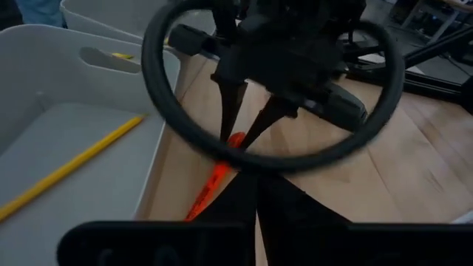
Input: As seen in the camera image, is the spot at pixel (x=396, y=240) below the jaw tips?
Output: Yes.
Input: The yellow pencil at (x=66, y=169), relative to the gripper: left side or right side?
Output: Left.
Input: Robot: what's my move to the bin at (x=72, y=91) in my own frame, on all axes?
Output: Left: 18 cm, then up: 1 cm, then forward: 15 cm.
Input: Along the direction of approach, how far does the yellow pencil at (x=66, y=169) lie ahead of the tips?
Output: 7 cm.
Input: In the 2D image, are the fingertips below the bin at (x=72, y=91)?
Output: Yes.
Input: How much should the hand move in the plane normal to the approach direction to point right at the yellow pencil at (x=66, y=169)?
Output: Left: 15 cm, then down: 4 cm.
